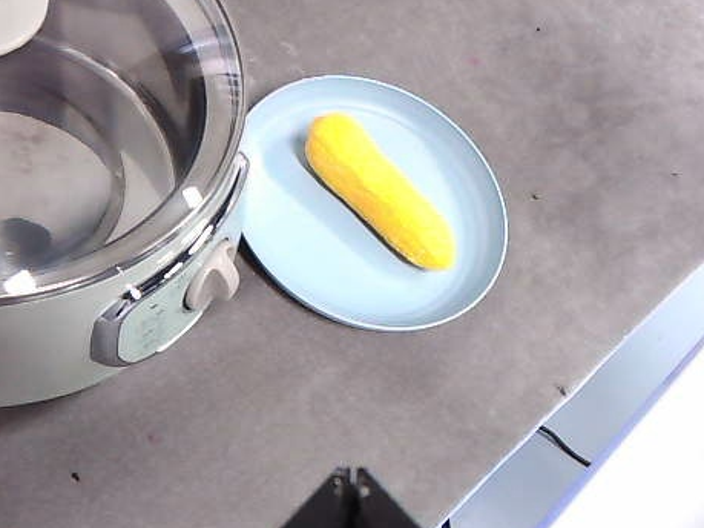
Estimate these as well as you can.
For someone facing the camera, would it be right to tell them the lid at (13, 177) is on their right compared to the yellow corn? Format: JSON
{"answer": "yes"}
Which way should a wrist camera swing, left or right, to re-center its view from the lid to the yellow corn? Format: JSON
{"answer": "right"}
